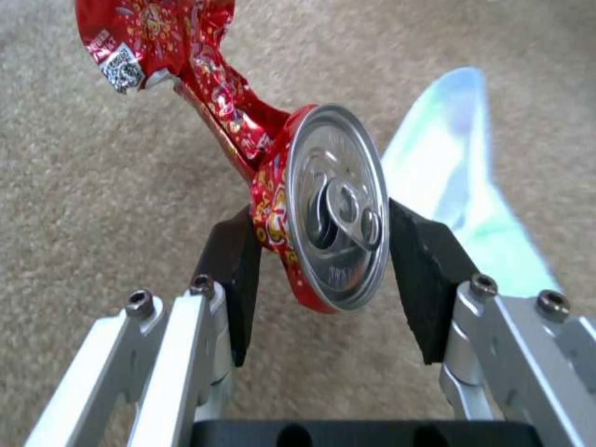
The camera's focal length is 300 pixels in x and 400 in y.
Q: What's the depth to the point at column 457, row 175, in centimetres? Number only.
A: 18.6
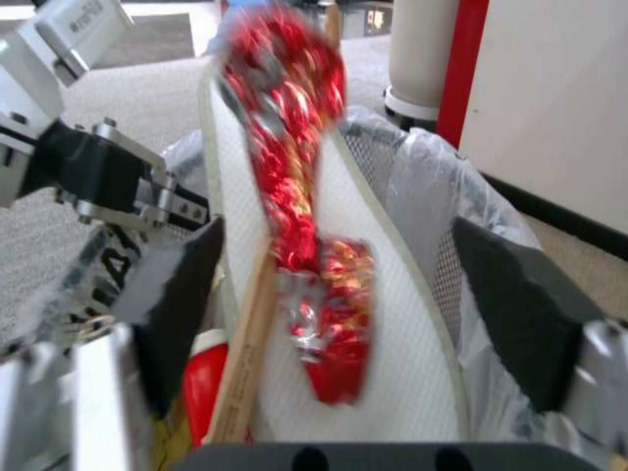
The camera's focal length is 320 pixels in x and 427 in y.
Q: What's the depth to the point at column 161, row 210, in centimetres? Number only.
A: 18.2
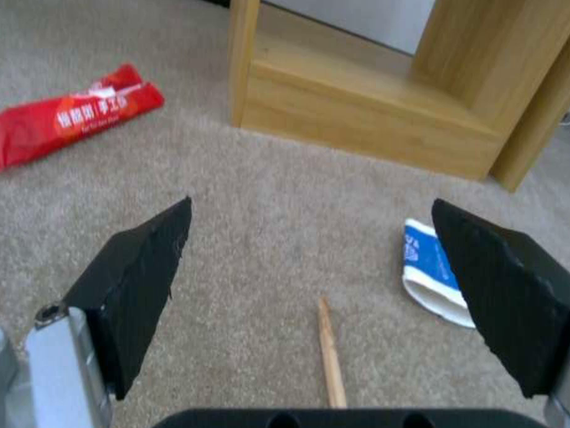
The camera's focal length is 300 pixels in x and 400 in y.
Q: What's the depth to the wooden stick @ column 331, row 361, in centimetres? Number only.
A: 31.6
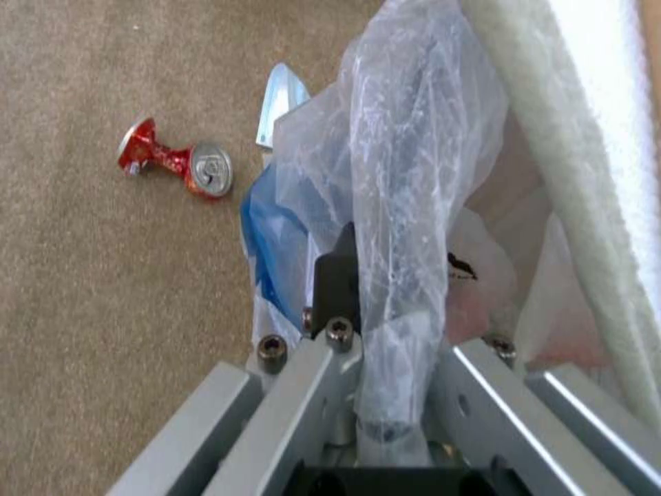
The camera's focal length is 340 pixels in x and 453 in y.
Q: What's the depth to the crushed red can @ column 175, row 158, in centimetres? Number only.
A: 41.0
